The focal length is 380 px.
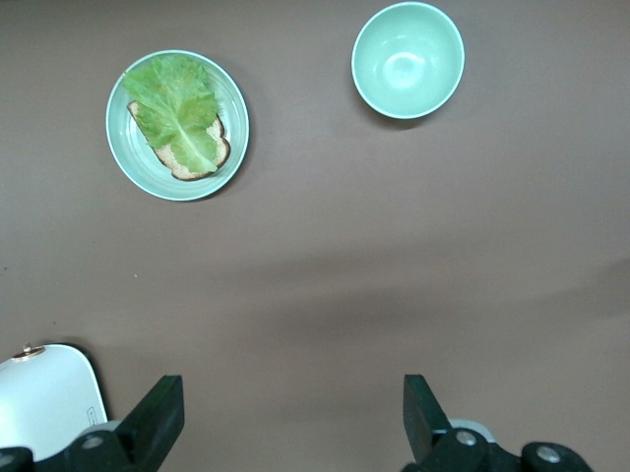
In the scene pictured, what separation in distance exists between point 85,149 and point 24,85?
12.3 centimetres

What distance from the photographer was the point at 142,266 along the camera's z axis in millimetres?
577

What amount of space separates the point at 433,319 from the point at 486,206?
178 millimetres

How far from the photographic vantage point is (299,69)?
0.52 m

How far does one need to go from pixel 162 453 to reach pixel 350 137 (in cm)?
46.3

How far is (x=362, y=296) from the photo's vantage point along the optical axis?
0.56 m

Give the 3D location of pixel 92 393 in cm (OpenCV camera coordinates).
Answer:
(-35.3, 24.0, 59.0)

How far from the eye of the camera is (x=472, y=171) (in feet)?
1.73

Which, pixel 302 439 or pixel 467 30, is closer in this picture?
pixel 467 30

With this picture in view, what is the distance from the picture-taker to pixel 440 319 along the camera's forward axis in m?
0.56

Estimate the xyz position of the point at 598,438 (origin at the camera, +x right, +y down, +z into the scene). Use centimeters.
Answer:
(42.6, 30.0, 57.5)

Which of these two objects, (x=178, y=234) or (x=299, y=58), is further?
(x=178, y=234)

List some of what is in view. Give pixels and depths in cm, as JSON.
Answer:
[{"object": "white toaster", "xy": [44, 398], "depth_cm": 50.3}]

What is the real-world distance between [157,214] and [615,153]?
2.119 ft

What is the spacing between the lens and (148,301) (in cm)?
58.5

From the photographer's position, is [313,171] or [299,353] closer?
[313,171]

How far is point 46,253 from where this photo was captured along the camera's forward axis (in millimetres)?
584

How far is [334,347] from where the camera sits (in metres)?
0.58
